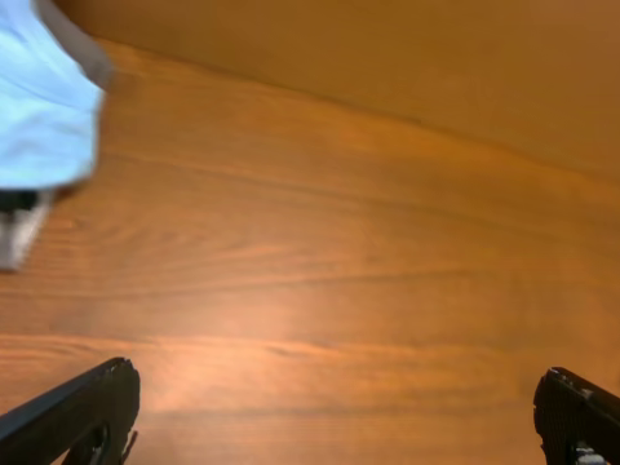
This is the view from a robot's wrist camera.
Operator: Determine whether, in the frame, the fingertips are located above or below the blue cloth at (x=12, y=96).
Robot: In the frame, the fingertips are below the blue cloth at (x=12, y=96).
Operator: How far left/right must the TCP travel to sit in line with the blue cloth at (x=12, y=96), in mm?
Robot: Taken left-right from the claw, the blue cloth at (x=12, y=96) is located 284 mm left.
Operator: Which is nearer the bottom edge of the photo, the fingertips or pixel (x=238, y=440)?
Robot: Pixel (x=238, y=440) is closer to the bottom edge than the fingertips.
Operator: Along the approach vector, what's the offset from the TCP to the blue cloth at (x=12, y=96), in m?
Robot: Counting only the direction the gripper points, the blue cloth at (x=12, y=96) is ahead of the jaw tips by 0.305 m.
